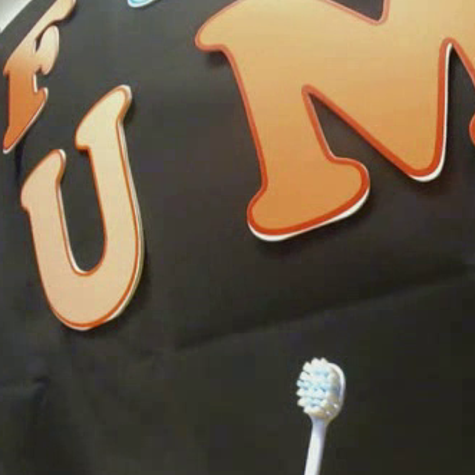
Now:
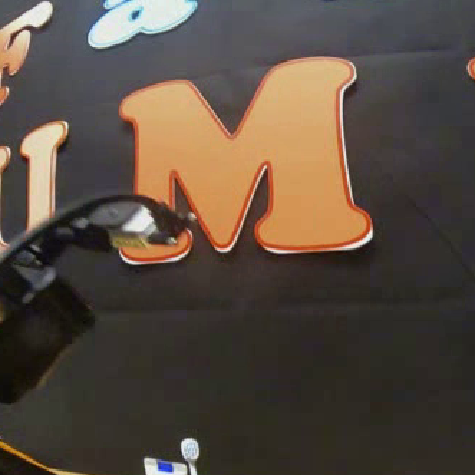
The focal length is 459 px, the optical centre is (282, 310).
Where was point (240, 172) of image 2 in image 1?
[413, 61]
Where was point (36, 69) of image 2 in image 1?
[74, 57]
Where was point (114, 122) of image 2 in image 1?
[193, 61]
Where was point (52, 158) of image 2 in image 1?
[118, 134]
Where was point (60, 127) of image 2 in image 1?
[120, 93]
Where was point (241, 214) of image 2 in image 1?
[440, 115]
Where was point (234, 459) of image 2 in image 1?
out of view
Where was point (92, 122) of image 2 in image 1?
[162, 75]
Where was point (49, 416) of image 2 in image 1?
out of view
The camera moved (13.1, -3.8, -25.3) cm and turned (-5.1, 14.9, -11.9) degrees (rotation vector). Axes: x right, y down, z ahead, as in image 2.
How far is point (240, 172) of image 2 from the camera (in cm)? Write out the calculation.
In image 1: (413, 61)
Lens distortion: too large to triangulate
Estimated depth ≈ 57.8 cm
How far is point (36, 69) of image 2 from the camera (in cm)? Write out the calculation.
In image 1: (74, 57)
Lens distortion: too large to triangulate
Estimated depth ≈ 67.8 cm
